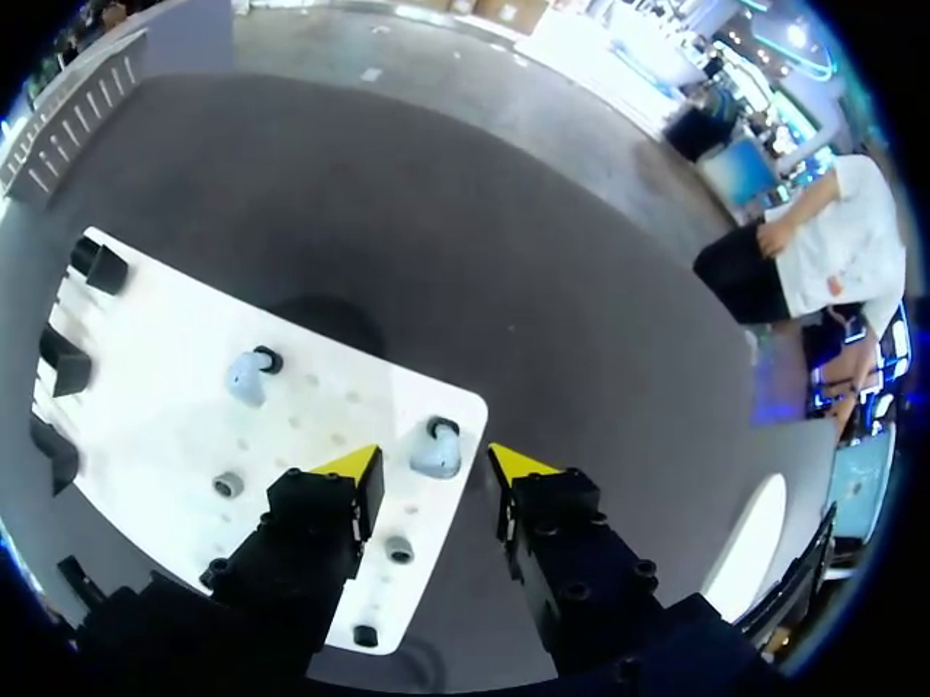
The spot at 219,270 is 0 mm above the table.
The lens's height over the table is 139 mm.
